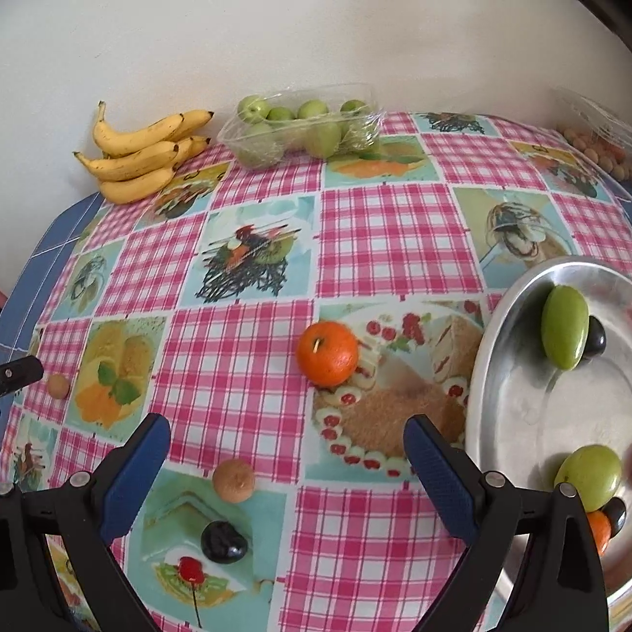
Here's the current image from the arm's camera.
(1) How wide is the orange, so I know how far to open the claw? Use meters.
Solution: 0.036m.
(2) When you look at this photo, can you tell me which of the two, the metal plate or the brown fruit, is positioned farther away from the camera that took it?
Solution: The brown fruit.
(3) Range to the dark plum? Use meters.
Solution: 0.131m.
